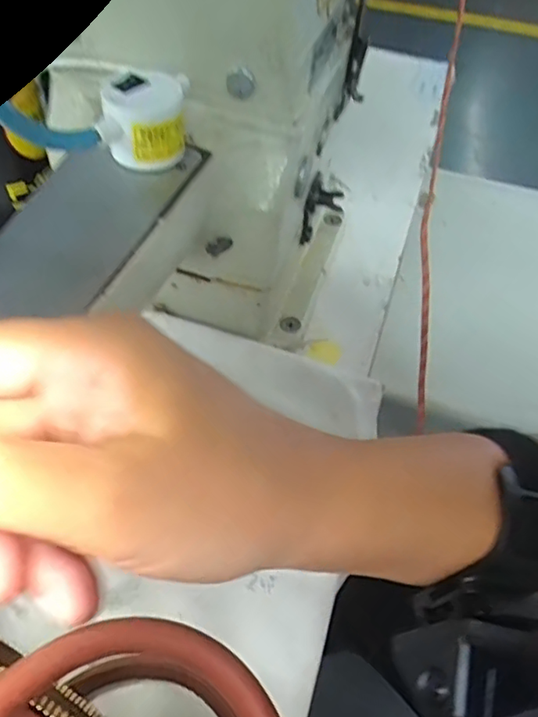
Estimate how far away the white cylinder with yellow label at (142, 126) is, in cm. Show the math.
Opposite edges: (142, 72), (142, 171)
Real size ≈ 4.6 cm
Size in the image = 171 - 72 = 99 px
Focal length ≈ 570 px
Distance from the camera = focal length · real size / size in the image = 570 · 4.6 / 99 = 26.5 cm
